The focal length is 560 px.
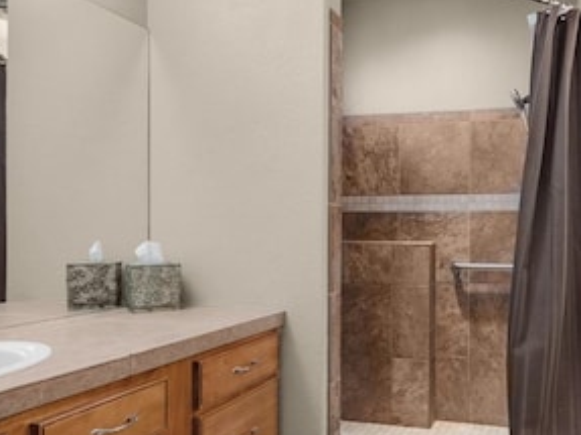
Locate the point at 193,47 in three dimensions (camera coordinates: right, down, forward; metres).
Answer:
(-0.30, -0.58, 2.10)

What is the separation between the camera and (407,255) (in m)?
3.24

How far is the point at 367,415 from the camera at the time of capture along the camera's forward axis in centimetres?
331

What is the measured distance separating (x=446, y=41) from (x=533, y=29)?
55.0 inches

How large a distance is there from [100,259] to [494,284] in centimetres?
212

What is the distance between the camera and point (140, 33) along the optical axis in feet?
7.06

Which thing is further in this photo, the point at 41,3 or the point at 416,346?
the point at 416,346

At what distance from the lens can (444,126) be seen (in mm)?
3326

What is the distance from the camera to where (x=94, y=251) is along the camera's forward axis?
200cm

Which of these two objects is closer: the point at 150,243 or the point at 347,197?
the point at 150,243

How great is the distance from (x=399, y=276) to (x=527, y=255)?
1363mm

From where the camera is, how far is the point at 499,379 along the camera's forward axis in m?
3.08

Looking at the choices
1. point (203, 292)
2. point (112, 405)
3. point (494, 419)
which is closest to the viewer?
point (112, 405)

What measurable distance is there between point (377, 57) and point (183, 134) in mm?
1901

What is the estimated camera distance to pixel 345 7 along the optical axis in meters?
3.72

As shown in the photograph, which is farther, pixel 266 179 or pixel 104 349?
pixel 266 179

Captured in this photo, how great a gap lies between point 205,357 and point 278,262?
0.48 meters

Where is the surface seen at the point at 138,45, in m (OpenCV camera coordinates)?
(-0.48, -0.59, 2.15)

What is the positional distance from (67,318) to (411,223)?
6.88 ft

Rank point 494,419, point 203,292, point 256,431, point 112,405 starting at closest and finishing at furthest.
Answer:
point 112,405, point 256,431, point 203,292, point 494,419

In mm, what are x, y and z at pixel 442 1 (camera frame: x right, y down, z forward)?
(952, -1339, 3404)

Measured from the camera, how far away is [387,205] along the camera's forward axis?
3.45 meters

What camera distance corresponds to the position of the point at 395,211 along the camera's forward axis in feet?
11.2
